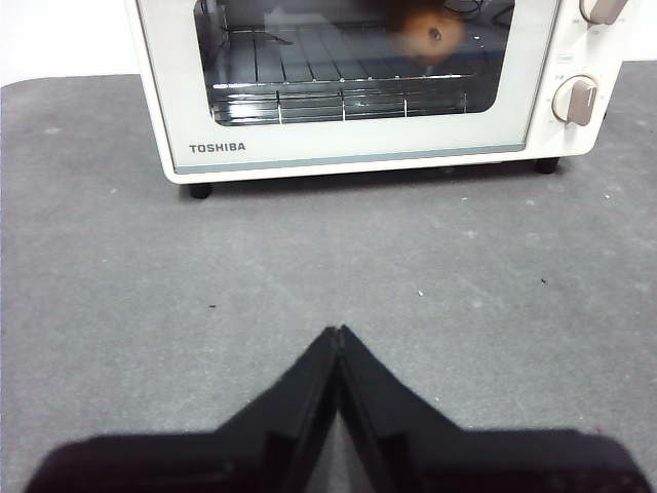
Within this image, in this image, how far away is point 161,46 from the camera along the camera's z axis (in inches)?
12.22

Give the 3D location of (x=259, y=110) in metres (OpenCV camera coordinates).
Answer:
(-0.057, -0.102, 0.348)

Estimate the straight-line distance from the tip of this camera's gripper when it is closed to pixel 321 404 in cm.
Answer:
2.8

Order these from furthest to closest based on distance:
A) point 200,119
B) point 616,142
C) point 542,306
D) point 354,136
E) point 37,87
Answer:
1. point 37,87
2. point 616,142
3. point 354,136
4. point 200,119
5. point 542,306

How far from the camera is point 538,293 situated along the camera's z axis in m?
0.302

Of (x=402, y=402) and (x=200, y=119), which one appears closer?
(x=402, y=402)

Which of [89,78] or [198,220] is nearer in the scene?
[198,220]

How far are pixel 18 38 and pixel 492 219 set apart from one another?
68.3cm

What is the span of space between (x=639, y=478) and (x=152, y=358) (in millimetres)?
249

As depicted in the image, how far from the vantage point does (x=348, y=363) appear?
0.105m

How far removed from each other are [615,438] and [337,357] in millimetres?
184

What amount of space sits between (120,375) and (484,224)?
0.274 m

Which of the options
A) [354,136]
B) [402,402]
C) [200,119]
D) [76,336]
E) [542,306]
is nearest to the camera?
[402,402]

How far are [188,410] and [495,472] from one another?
0.689 ft

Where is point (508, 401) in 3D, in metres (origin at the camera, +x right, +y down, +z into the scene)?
(0.087, 0.078, 0.237)

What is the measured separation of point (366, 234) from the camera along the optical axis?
355mm

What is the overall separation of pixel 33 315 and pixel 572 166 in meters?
0.455

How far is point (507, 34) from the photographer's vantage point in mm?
340

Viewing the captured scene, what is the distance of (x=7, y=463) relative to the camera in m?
0.209

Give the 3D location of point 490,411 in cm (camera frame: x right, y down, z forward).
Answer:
(7.6, 8.1, 23.2)

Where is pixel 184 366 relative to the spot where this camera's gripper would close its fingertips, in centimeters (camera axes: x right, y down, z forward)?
(-8.3, 3.5, 13.1)

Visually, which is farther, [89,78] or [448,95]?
[89,78]

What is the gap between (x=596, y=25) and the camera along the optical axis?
0.339 metres

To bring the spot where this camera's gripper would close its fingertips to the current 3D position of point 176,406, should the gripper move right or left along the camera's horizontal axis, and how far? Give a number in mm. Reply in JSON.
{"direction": "left", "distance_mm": 81}

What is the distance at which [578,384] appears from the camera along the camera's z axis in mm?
245

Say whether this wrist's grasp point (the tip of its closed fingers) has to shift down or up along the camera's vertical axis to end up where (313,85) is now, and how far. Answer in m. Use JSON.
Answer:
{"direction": "up", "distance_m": 0.149}

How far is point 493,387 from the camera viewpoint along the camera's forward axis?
243 mm
